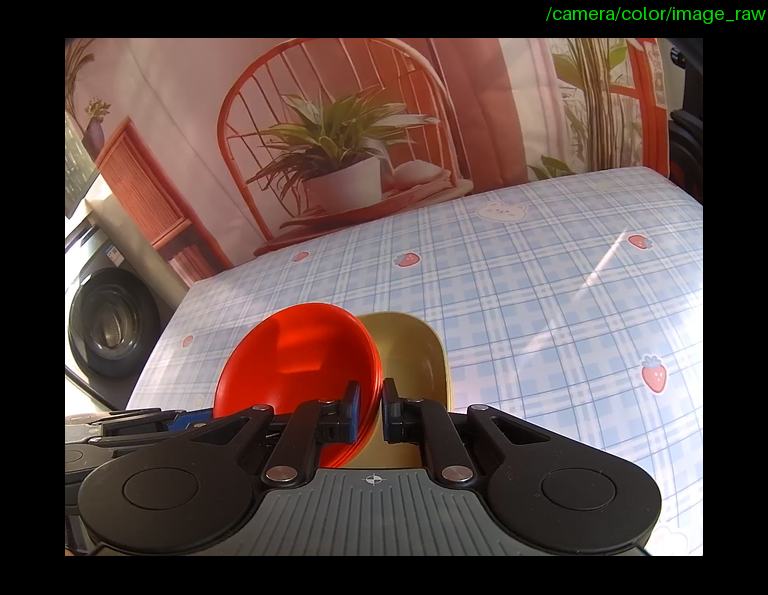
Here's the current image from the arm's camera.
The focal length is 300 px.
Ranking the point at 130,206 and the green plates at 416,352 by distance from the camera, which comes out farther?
The point at 130,206
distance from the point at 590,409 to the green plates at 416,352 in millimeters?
About 131 millimeters
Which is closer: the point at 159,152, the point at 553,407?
The point at 553,407
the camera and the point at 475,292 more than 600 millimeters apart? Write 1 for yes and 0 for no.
0
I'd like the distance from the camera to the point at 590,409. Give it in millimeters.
About 151 millimeters
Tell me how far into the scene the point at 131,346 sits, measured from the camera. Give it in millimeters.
About 977 millimeters
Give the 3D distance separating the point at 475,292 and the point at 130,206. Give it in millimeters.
About 740 millimeters
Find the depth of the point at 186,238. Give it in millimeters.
About 564 millimeters
